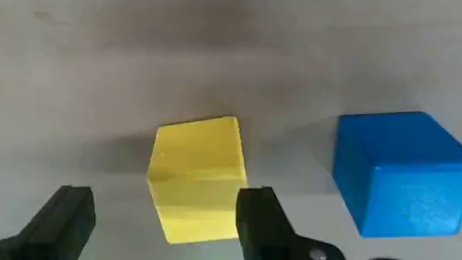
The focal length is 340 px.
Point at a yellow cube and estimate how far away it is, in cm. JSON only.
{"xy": [197, 176], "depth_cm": 16.2}
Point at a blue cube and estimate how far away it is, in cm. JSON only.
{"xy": [396, 173], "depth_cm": 15.8}
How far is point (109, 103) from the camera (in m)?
0.20
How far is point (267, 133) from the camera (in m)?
0.21
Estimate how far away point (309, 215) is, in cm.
23.7
